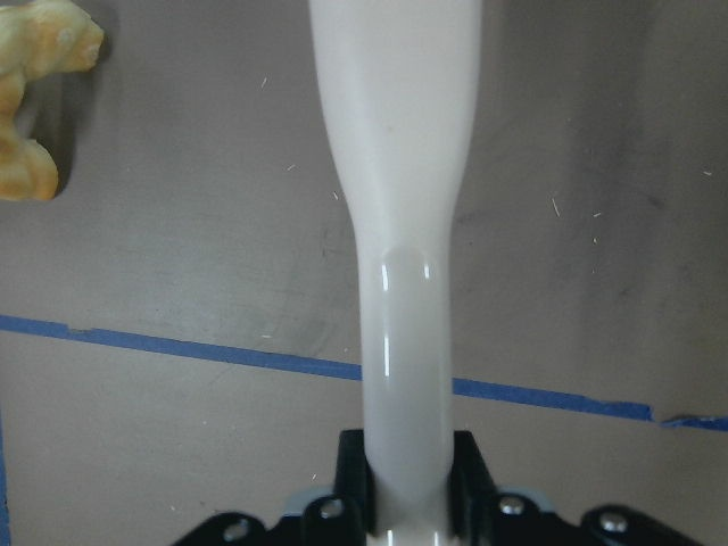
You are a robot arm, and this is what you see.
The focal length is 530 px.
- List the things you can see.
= White object, dark gripper, blue tape, lumpy yellowish object, grey-brown surface
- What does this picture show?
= It shows a gripper with dark jaws around a glossy white object, over a grey-brown surface marked with blue tape.
- Camera-to-point located at (393,171) range in millimetres?
= 125
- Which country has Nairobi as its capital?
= Kenya
- Now determine: the pale twisted bread stick located at (9,108) or pixel (91,151), which is farther from the camera?
= pixel (91,151)
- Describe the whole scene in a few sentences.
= A smooth white tool or handle is held between the dark jaws of a gripper, above a dull grey-brown surface. Strips of blue tape run along the surface, and small pale bits are scattered on it. A lumpy, pale yellow object sits in the upper left corner.
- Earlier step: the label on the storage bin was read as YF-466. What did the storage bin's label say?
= The storage bin's label said YF-466.
